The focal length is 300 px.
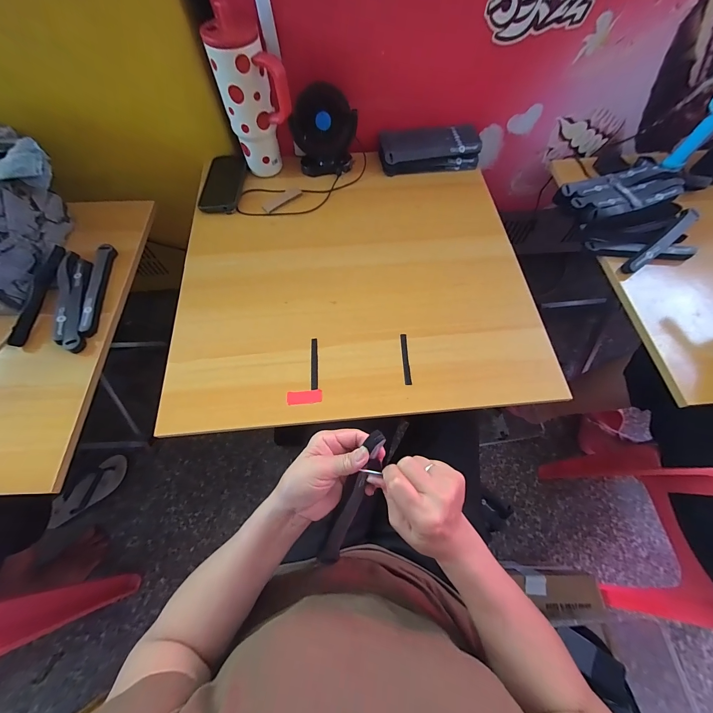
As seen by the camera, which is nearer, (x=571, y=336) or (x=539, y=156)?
(x=539, y=156)

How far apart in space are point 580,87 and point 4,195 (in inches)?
43.11

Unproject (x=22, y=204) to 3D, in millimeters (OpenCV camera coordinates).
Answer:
(-600, -272, 543)

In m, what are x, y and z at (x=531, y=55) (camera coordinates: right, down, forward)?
(0.320, -0.552, 0.554)

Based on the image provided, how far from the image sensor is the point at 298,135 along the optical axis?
0.603m

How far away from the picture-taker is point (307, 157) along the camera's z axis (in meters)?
0.637

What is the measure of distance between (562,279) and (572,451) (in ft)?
2.313

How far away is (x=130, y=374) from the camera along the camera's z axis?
3.546ft

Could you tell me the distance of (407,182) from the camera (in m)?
0.621

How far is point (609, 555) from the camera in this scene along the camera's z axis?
2.784 feet

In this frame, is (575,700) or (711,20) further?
(711,20)

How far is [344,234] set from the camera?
560 mm

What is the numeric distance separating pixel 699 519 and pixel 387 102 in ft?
3.178

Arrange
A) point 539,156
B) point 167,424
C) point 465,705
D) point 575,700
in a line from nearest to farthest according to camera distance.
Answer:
point 465,705 → point 575,700 → point 167,424 → point 539,156

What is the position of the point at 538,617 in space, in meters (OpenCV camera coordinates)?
(0.190, 0.273, 0.315)

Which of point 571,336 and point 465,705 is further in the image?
point 571,336

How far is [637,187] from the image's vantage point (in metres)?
0.620

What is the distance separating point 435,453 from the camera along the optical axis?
0.497 m

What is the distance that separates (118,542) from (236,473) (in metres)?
0.365

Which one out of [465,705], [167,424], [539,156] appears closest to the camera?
[465,705]

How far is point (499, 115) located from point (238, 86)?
52.7 centimetres

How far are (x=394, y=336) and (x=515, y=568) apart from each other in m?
0.684

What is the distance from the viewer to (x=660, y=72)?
0.593m
